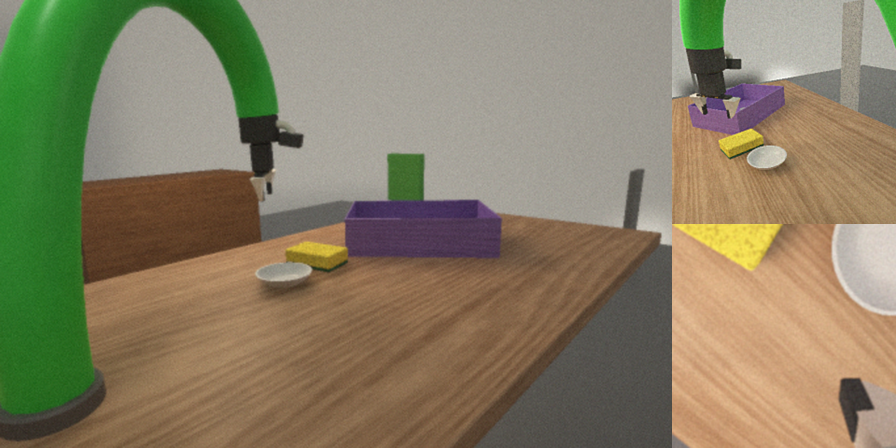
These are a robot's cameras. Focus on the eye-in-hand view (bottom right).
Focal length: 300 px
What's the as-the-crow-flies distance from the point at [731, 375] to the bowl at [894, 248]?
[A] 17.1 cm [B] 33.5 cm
[A] 17.1 cm
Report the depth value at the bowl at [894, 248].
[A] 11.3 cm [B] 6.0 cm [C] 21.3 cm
[C] 21.3 cm
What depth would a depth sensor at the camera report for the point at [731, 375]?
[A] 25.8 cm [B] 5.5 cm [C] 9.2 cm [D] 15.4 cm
[A] 25.8 cm
